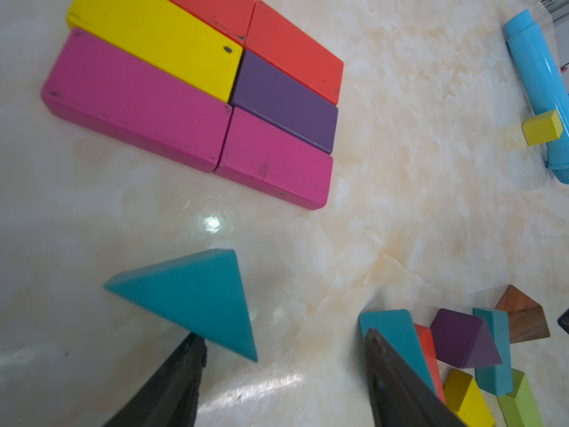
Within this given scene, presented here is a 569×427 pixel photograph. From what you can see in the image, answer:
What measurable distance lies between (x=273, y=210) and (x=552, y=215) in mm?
447

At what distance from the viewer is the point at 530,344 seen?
0.26 m

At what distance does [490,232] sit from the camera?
246 millimetres

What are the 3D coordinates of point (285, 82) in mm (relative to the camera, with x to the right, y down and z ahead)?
(0, -64, 124)

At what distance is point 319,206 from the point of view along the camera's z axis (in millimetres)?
130

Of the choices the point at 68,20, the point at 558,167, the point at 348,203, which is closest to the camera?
the point at 68,20

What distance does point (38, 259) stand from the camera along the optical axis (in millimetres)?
84

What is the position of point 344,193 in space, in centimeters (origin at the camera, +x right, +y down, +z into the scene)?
(3.9, -1.2, 15.5)

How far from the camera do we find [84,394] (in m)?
0.09

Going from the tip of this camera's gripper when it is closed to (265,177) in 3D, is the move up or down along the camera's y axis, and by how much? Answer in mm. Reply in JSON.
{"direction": "up", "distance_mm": 64}

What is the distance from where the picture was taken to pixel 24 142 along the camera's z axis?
3.33 inches

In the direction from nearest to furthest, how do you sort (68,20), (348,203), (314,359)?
(68,20), (314,359), (348,203)

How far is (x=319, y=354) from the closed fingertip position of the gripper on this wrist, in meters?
0.05

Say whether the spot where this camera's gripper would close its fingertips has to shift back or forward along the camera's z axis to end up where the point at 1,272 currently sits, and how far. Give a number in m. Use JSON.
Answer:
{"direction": "back", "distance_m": 0.017}

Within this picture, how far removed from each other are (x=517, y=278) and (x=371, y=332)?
288 millimetres

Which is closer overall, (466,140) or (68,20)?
(68,20)

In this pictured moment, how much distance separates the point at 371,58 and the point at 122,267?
0.21m

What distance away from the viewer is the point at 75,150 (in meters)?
0.09

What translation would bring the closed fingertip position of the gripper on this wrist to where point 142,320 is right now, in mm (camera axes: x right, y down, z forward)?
(-58, -8, 1)

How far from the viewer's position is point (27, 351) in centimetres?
8.1

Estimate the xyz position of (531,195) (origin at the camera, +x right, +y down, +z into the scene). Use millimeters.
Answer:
(324, -22, 311)

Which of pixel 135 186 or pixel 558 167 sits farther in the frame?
pixel 558 167

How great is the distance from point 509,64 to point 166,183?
0.46m

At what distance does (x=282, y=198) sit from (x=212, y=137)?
0.05 m

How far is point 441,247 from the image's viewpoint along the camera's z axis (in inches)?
7.94

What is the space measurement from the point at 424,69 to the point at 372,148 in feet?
0.37

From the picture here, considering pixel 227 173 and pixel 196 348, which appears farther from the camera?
pixel 227 173
